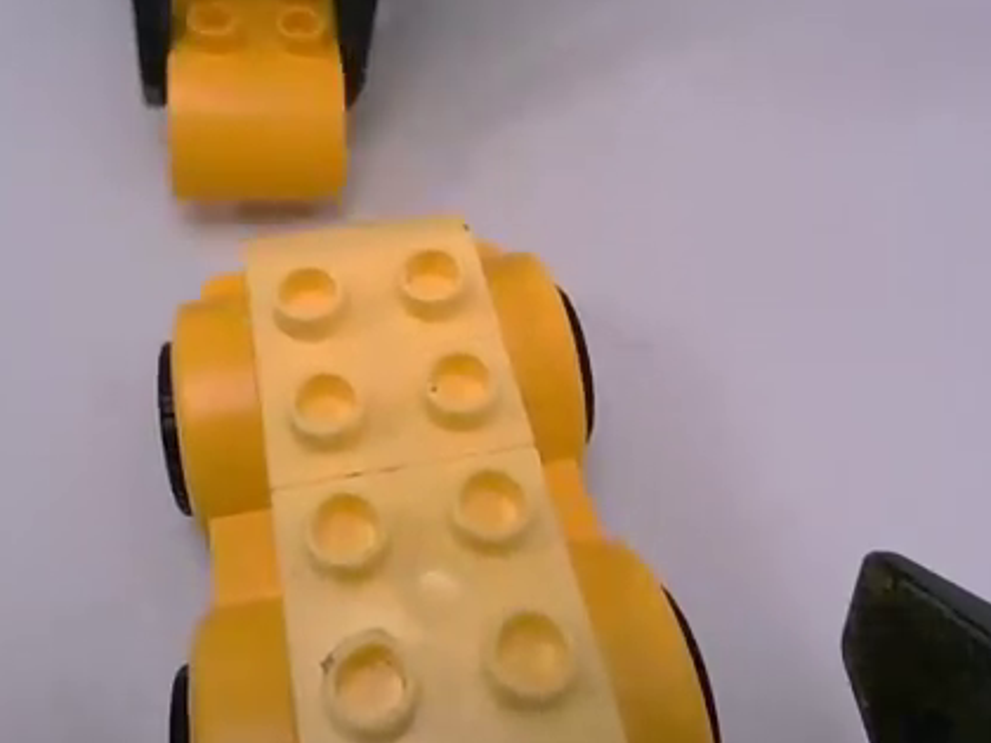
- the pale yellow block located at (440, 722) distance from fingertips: 0.01 m
